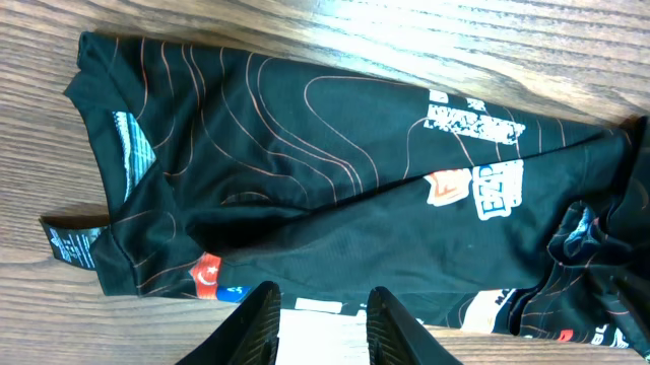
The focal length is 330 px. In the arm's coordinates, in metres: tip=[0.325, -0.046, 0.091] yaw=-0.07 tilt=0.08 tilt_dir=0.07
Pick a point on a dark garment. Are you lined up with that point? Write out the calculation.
Dark garment: pixel (321, 178)
Spot straight below the gripper: (311, 175)
Error right in the picture: about 0.005 m
Error up in the picture: about -0.003 m
Picture right, in the arm's axes = (cos(yaw), sin(yaw)) = (cos(-0.07), sin(-0.07)) = (0.998, -0.070)
Picture up, in the arm's axes = (-sin(yaw), cos(yaw)) = (0.070, 0.998)
Move = error right * picture right + error up * picture up = 0.005 * (0.998, -0.070) + (-0.003) * (0.070, 0.998) = (0.005, -0.003) m
Goal = tip + move = (0.325, -0.046) + (0.005, -0.003) = (0.330, -0.049) m
Length of the move = sqrt(0.005^2 + (-0.003)^2) = 0.006 m
Lined up (within 0.02 m)? 0.006 < 0.02, so yes
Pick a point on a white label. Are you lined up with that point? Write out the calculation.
White label: pixel (491, 299)
Spot straight below the gripper: (311, 175)
Error right in the picture: about 0.132 m
Error up in the picture: about -0.107 m
Picture right, in the arm's axes = (cos(yaw), sin(yaw)) = (cos(-0.07), sin(-0.07)) = (0.998, -0.070)
Picture up, in the arm's axes = (-sin(yaw), cos(yaw)) = (0.070, 0.998)
Move = error right * picture right + error up * picture up = 0.132 * (0.998, -0.070) + (-0.107) * (0.070, 0.998) = (0.124, -0.116) m
Goal = tip + move = (0.325, -0.046) + (0.124, -0.116) = (0.449, -0.162) m
Length of the move = sqrt(0.124^2 + (-0.116)^2) = 0.170 m
Lined up (within 0.02 m)? 0.170 >= 0.02, so no
